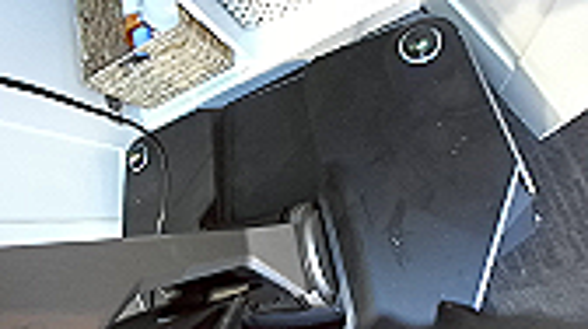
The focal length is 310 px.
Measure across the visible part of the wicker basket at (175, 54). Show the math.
True size ≈ 38.3 cm
Endpoints: (85, 54), (232, 54)
Apparent size = 232 - 85 = 147 px
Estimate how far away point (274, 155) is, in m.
0.529
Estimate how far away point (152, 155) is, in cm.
61.3
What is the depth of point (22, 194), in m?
0.571
